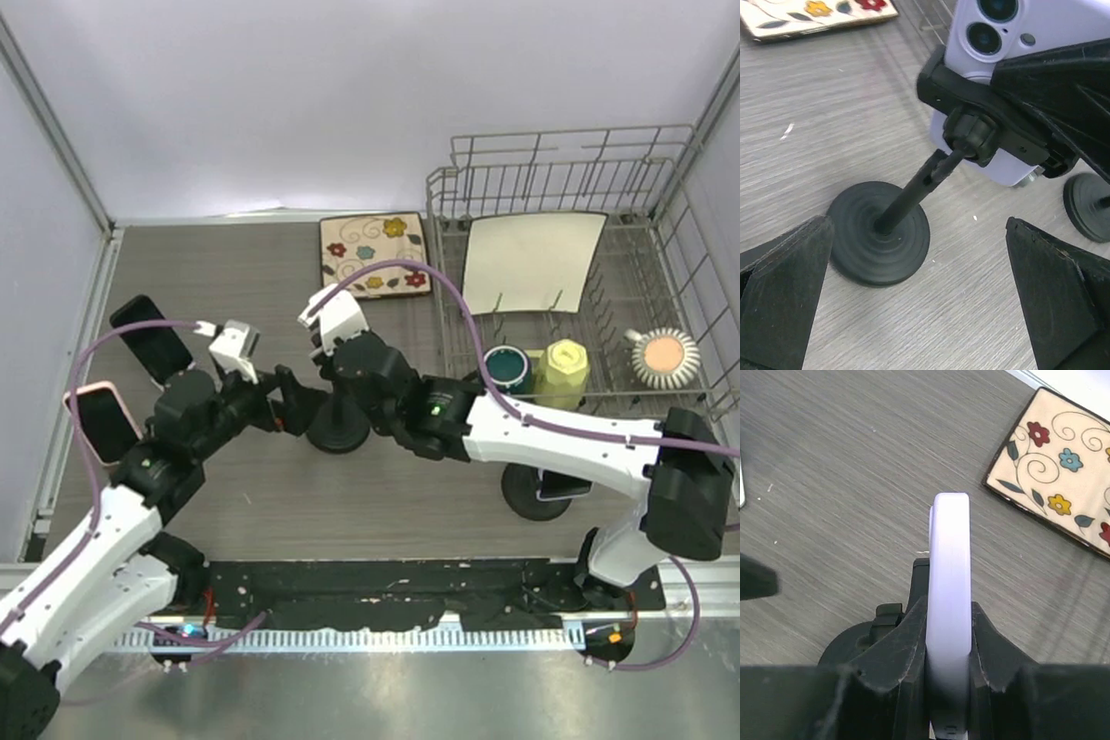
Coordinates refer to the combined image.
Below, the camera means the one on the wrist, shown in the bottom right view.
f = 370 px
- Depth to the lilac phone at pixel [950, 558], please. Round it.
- 11 centimetres.
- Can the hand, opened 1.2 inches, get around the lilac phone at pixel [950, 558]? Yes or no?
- Yes.
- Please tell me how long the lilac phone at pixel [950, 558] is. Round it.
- 8 centimetres.
